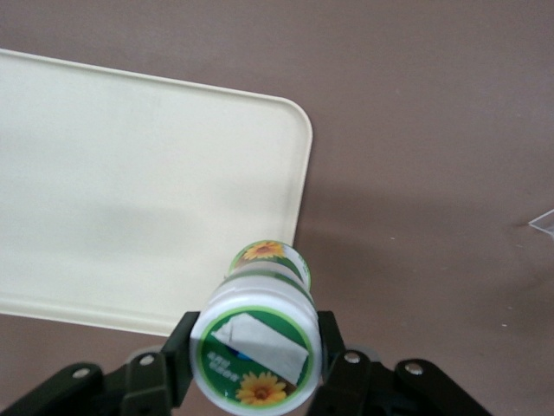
Checking: how far is the green gum at 257,341 from my camera right now (centimetres)?

12.8 cm

Tell me the distance from the viewpoint to the spot at pixel 483,177. I need it in centimetres.

33.7 cm

Give me the direct distance from the green gum at 257,341 to the spot at pixel 446,165. I need it in centimetres.

28.6 cm

Which is further into the scene, the spot at pixel 513,308 or the spot at pixel 417,60?

the spot at pixel 513,308

Is the spot at pixel 366,48 farther from the camera than the spot at pixel 517,277, or is it the other way around?

the spot at pixel 517,277

Work out how far the spot at pixel 153,136 is from the camera's viewpoint. I need it in centimetres.

32.3 cm

For this image, determine the depth of the spot at pixel 446,165. I need it in centimetres.

33.4 cm

